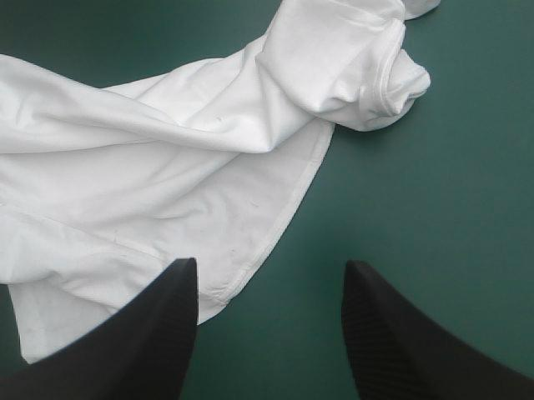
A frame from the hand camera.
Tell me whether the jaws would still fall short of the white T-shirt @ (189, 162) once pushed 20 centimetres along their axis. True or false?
true
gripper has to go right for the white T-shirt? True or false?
false
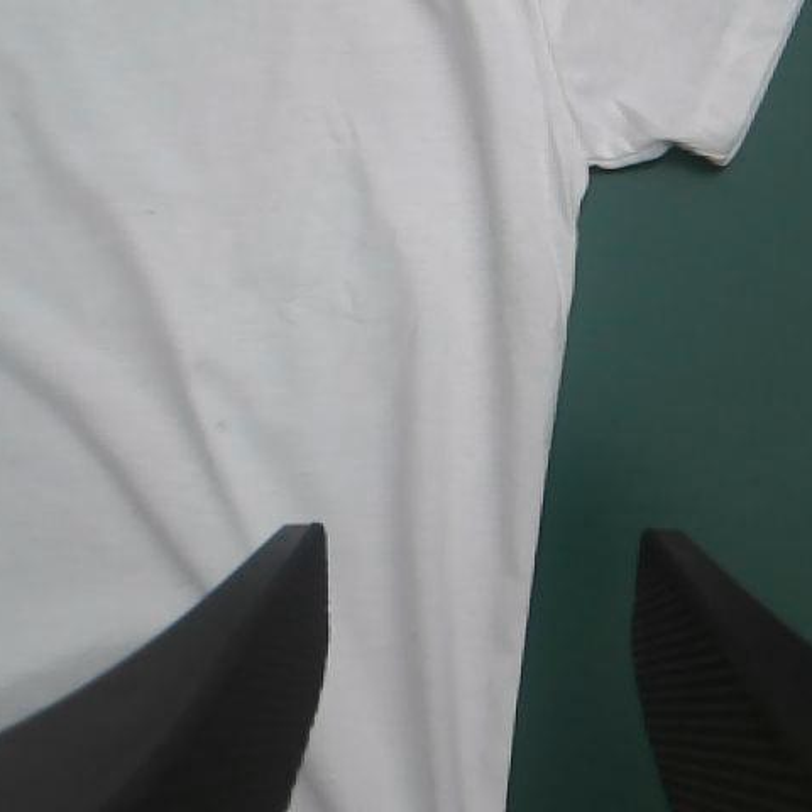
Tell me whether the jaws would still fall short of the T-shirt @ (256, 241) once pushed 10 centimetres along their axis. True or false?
true
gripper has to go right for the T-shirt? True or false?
false
